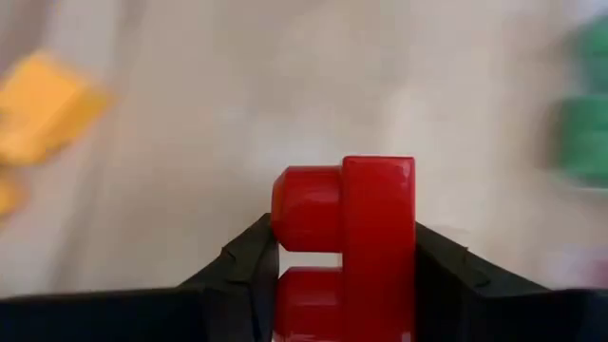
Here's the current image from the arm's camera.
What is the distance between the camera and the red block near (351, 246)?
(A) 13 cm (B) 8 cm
B
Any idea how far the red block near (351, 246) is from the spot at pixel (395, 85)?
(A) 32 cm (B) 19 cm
B
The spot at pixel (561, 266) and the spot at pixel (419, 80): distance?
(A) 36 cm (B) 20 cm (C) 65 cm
B
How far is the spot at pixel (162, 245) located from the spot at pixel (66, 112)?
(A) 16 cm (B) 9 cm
B
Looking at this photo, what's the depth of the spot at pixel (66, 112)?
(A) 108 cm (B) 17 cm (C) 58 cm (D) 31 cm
B
